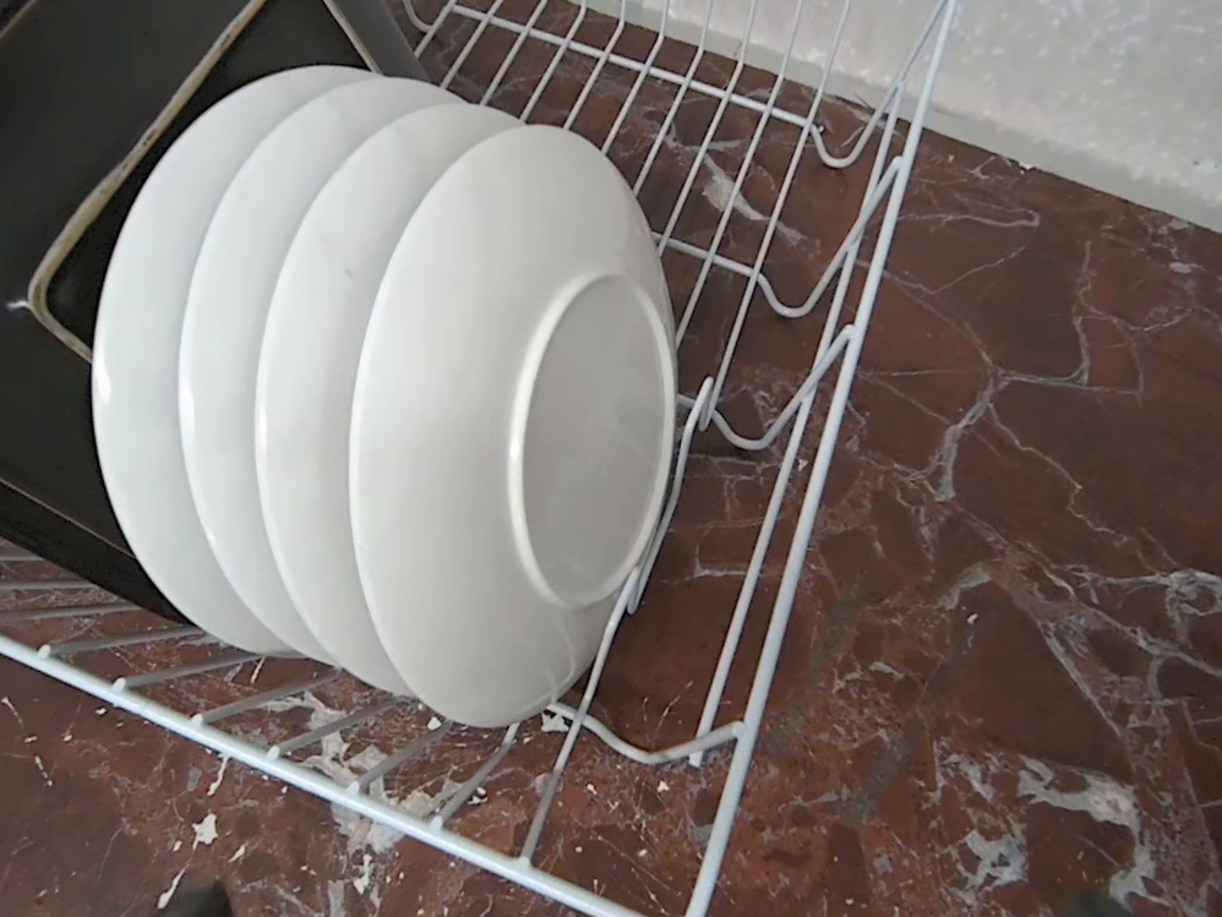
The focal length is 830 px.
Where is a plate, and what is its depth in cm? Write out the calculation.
Location: (519, 383)
Opposite edges: (493, 724), (531, 127)
Apparent span = √((531 − 493)² + (724 − 127)²) = 598 px
Actual span ≈ 18.8 cm
Depth = focal length × actual span ÷ apparent span = 830 × 18.8 ÷ 598 = 26.1 cm
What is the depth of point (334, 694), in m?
0.356
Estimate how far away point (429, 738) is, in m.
0.345
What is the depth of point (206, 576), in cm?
24.6
